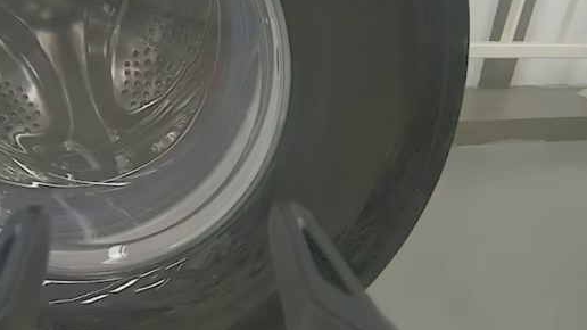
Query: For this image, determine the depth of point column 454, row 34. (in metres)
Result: 0.336 metres
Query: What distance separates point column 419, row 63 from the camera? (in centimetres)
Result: 34.8 centimetres
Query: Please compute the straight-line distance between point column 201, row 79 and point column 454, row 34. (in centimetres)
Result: 18.5 centimetres
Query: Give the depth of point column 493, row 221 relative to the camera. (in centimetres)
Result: 122.4 centimetres
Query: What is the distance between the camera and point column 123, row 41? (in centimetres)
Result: 41.0 centimetres
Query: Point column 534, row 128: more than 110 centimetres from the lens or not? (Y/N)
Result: Y
